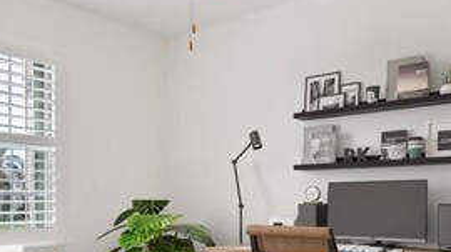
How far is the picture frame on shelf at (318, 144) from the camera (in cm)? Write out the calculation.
Edge pixels: (320, 124), (320, 163)
Real span ~ 30.5 cm
Span in pixels = 163 - 124 = 39 px
Focal length ~ 520 px
Distance = focal length * real span / span in pixels = 520 * 30.5 / 39 = 406.7 cm
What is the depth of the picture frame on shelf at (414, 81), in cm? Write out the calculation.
Edge pixels: (413, 61), (413, 97)
Real span ~ 24.9 cm
Span in pixels = 97 - 61 = 36 px
Distance = focal length * real span / span in pixels = 520 * 24.9 / 36 = 359.7 cm
